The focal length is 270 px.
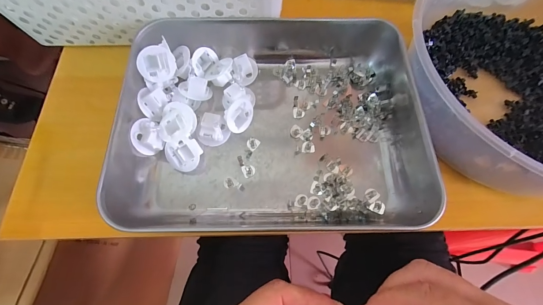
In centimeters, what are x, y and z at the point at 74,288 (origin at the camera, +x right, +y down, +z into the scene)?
(-23.5, 16.2, 31.8)

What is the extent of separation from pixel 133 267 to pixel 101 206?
33.0 centimetres

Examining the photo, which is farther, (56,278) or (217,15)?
(56,278)

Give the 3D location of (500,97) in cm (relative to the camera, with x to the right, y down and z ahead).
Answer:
(23.6, -5.7, 27.6)

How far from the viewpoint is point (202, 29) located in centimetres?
27.3

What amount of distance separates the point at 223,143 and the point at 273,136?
0.049m

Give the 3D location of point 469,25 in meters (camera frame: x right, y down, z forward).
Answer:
(0.215, -0.138, 0.290)

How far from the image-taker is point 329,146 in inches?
10.23

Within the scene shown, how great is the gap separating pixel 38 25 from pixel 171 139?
0.186 meters

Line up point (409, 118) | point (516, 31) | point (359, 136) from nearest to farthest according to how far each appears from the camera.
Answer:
point (409, 118)
point (359, 136)
point (516, 31)

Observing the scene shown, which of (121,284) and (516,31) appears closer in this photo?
(516,31)

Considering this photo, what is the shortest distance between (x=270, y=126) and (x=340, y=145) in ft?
0.232

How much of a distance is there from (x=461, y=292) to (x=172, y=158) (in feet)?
0.738

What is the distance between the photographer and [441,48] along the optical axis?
281 mm

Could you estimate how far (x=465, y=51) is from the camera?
0.288 meters

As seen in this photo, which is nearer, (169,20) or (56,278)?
(169,20)

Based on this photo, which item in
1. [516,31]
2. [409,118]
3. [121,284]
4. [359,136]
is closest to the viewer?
[409,118]

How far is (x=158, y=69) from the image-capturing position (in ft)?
0.813

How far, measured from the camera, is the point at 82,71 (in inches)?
12.16

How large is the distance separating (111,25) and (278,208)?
0.791 feet

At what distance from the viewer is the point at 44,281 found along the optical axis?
0.269 meters

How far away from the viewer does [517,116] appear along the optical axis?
10.36 inches

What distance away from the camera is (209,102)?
0.282m
